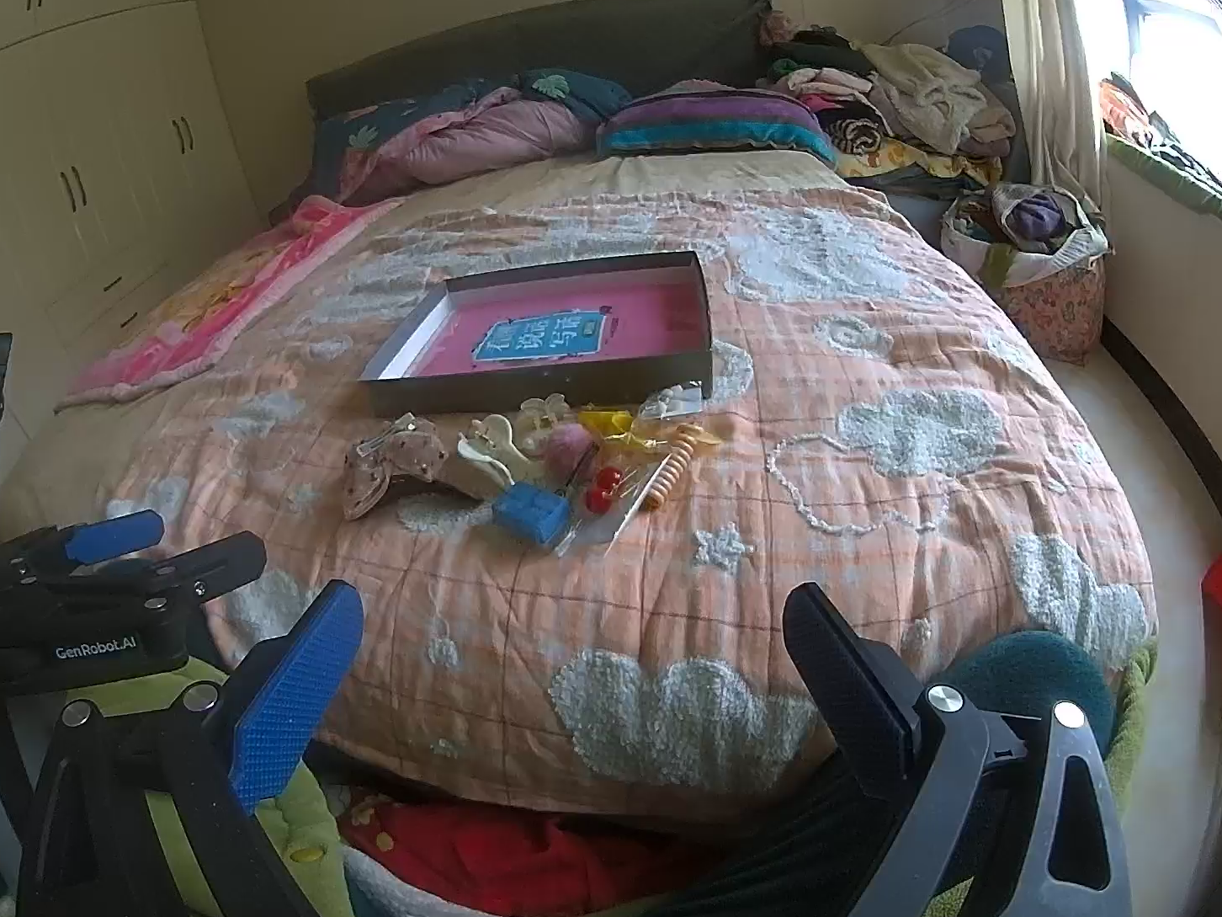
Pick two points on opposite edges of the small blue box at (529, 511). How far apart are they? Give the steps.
Physical span ≈ 3.3 cm
Edges: (520, 537), (539, 488)
Span in pixels = √((539 − 520)² + (537 − 488)²) = 53 px
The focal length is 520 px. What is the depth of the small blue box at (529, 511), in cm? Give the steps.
Depth = focal length × physical span ÷ span in pixels = 520 × 3.3 ÷ 53 = 32.4 cm
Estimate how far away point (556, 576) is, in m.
0.30
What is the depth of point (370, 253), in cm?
89.3
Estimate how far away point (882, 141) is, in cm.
126.4
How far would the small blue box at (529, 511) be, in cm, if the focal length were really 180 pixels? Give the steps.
Depth = focal length × physical span ÷ span in pixels = 180 × 3.3 ÷ 53 = 11.2 cm
